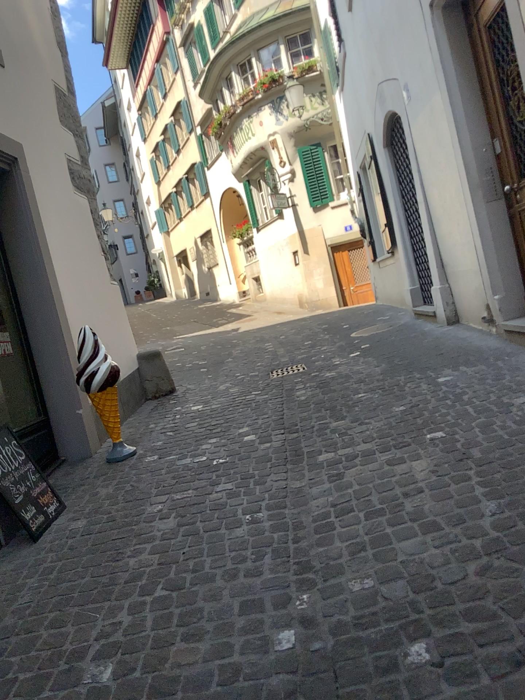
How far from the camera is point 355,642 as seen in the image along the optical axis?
178 cm

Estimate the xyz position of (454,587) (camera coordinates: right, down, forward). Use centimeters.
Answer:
(62, 78, 188)

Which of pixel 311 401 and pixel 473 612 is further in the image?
pixel 311 401

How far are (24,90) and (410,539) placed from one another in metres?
4.58

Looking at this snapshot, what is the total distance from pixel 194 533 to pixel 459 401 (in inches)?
70.6

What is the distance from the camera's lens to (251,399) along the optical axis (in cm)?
493

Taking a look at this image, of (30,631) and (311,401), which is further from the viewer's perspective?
(311,401)

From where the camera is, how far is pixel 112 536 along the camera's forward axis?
9.45 ft

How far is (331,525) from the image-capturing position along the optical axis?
8.23 ft

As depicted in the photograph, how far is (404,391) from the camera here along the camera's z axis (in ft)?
13.4

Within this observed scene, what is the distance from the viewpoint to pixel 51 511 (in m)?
3.22

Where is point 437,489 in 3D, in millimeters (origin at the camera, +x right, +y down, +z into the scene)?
(756, 615, 2531)

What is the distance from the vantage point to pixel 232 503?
9.68 feet

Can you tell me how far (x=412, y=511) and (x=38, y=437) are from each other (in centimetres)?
311

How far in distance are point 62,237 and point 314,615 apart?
12.8ft

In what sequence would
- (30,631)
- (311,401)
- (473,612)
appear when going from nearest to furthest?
1. (473,612)
2. (30,631)
3. (311,401)

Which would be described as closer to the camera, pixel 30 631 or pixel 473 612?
pixel 473 612

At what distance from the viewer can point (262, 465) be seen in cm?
337

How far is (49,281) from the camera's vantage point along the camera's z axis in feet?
14.1

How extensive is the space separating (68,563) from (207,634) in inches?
40.1

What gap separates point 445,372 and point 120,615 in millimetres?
2916

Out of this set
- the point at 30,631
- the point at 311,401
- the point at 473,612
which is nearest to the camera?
the point at 473,612

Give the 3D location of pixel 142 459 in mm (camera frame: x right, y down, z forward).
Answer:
(-830, 762, 3988)
